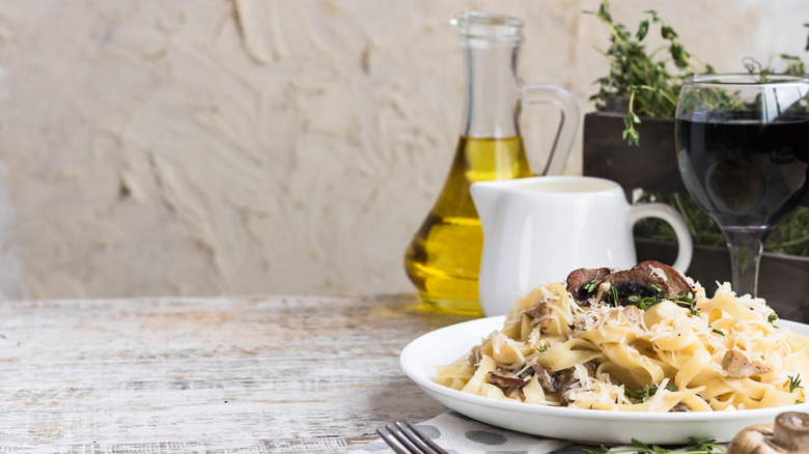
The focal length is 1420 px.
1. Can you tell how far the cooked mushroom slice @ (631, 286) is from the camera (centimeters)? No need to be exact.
Around 73cm.
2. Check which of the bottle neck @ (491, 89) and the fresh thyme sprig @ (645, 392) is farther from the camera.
The bottle neck, I'd say.
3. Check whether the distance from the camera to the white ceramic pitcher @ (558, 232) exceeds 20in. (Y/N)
Y
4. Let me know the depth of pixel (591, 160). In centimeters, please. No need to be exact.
About 99cm.
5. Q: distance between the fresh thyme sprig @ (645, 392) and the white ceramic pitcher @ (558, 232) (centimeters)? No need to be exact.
Around 19cm, point to point.
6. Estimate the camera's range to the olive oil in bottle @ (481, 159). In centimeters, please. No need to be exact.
Its depth is about 95cm.
